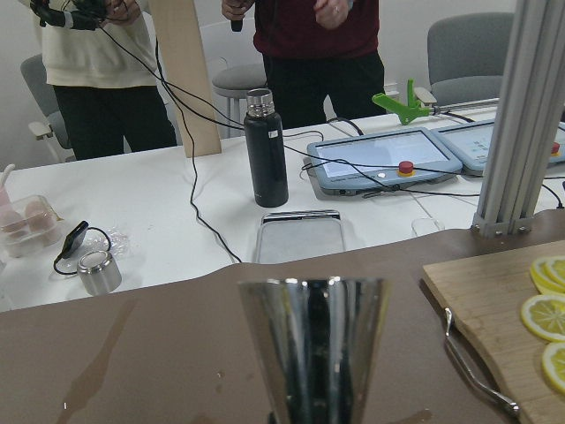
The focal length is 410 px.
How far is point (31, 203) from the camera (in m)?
0.80
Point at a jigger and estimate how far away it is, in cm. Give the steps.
Pixel: (314, 329)
Edge pixels: (255, 350), (376, 350)
Apparent size = 376 − 255 = 121 px
Real size ≈ 3.8 cm
Depth = focal length × real size / apparent size = 410 × 3.8 / 121 = 12.9 cm
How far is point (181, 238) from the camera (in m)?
0.78
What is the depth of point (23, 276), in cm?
71.8
